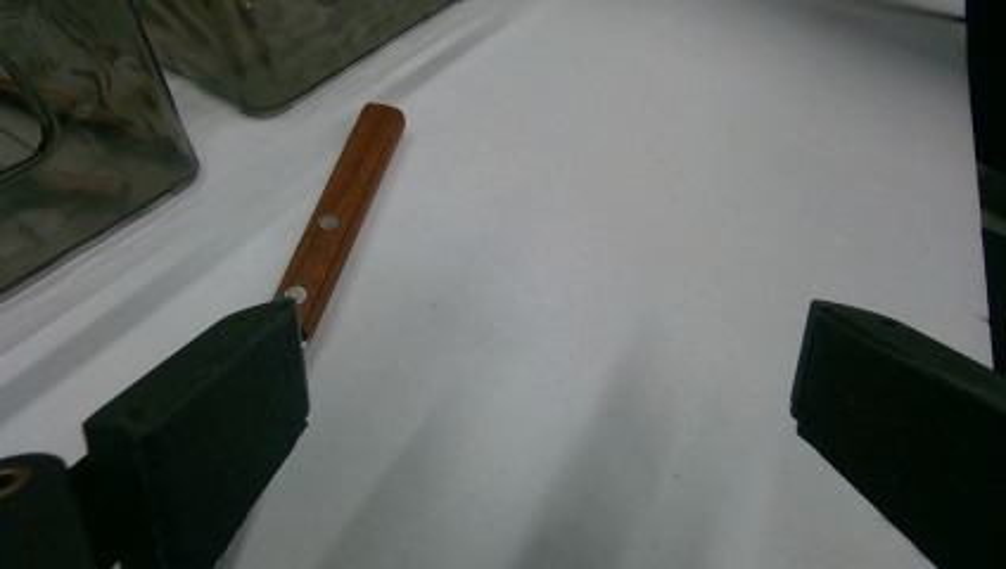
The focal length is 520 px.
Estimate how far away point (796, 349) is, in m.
0.16
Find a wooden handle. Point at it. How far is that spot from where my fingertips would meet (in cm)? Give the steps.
Where the fingertips would meet: pixel (546, 318), depth ≈ 11.4 cm
Wooden handle: pixel (345, 202), depth ≈ 16.1 cm
Ahead = object depth - fingertip depth = 16.1 - 11.4 = 4.7 cm
Right of the fingertips ≈ -5.9 cm
Down from the fingertips ≈ -3.3 cm
Straight-line distance = √(ahead² + right² + down²) = √(4.7² + (-5.9)² + (-3.3)²) = 8.2 cm
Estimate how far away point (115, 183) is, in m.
0.15
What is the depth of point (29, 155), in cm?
12.6
